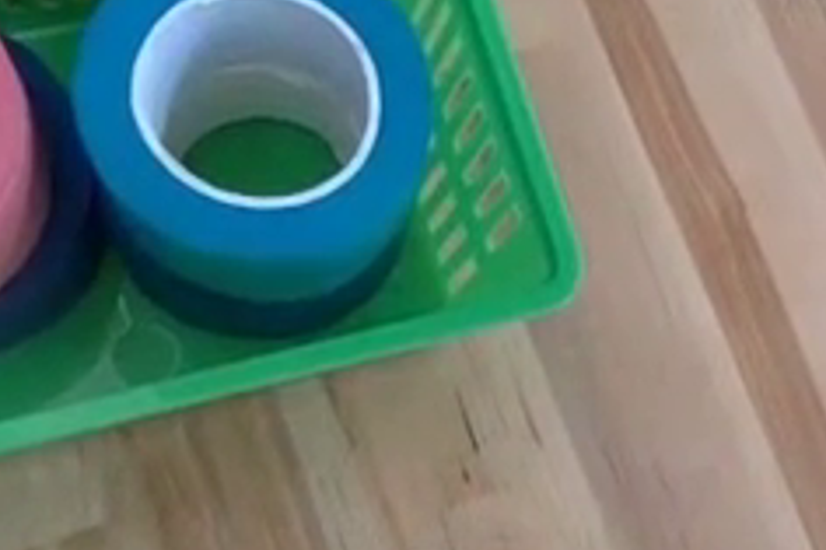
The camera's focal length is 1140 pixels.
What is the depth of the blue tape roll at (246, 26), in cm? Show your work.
Actual span ≈ 5.8 cm
Edges: (106, 184), (427, 74)
Apparent span = √((427 - 106)² + (184 - 74)²) = 339 px
Distance = focal length · actual span / apparent span = 1140 · 5.8 / 339 = 19.5 cm
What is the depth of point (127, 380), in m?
0.225
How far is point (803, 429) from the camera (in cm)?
26.2
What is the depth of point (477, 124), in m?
0.211
